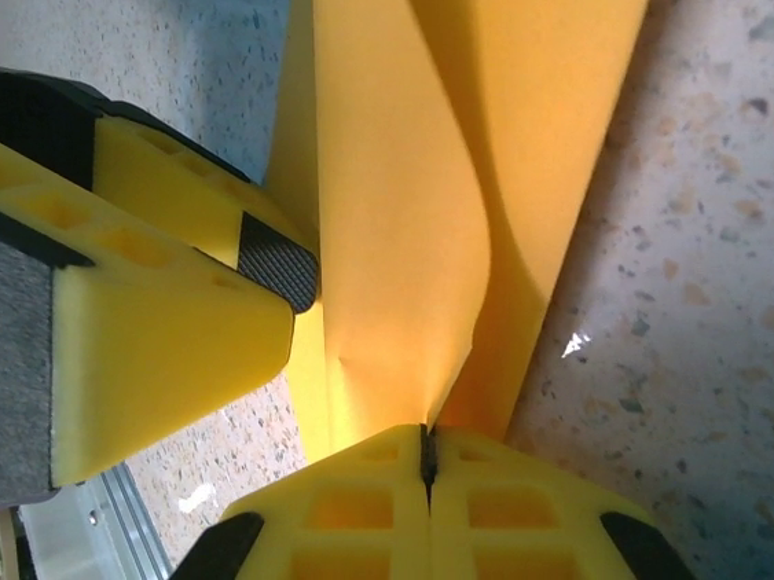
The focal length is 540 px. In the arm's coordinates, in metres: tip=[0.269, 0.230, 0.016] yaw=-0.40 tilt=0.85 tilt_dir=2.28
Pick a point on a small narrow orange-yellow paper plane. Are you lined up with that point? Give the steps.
Small narrow orange-yellow paper plane: pixel (393, 127)
Spot straight below the gripper: (471, 435)
Offset right in the picture: about -0.005 m
Offset up in the picture: about 0.056 m
Picture right, in the arm's axes = (cos(yaw), sin(yaw)) = (cos(-0.40), sin(-0.40)) = (0.921, -0.389)
Picture up, in the arm's axes = (-sin(yaw), cos(yaw)) = (0.389, 0.921)
Move = offset right * picture right + offset up * picture up = -0.005 * (0.921, -0.389) + 0.056 * (0.389, 0.921) = (0.017, 0.054) m
New position = tip + move = (0.269, 0.230) + (0.017, 0.054) = (0.286, 0.284) m
Length of the move = sqrt(0.017^2 + 0.054^2) = 0.057 m
Lined up (within 0.02 m)? 0.057 >= 0.02, so no
